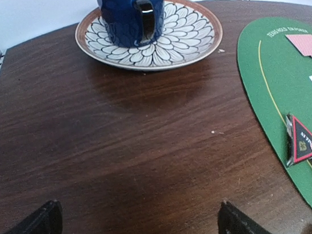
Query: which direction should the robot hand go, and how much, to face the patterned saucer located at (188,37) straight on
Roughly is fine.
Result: 74 mm to the right, 86 mm up
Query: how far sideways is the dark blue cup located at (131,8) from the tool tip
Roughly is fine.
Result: 10 mm to the left
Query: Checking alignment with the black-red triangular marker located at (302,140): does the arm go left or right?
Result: right
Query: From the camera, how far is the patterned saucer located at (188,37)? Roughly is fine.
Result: 261 mm
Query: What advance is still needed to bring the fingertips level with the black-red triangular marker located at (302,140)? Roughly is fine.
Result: 70 mm
